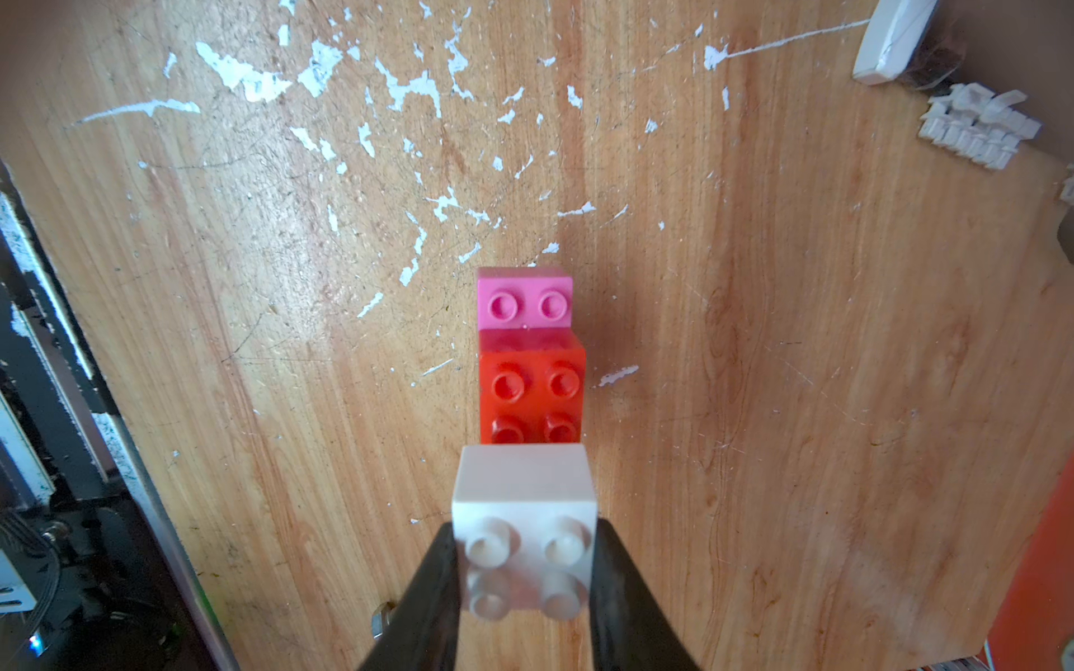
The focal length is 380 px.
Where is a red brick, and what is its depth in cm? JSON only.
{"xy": [532, 383], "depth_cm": 11.5}
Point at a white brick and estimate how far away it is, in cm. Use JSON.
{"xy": [523, 488], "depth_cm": 8.7}
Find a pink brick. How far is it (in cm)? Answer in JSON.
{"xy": [523, 303], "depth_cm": 12.7}
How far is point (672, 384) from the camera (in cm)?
25.6
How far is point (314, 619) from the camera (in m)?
0.278
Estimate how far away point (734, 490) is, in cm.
29.4
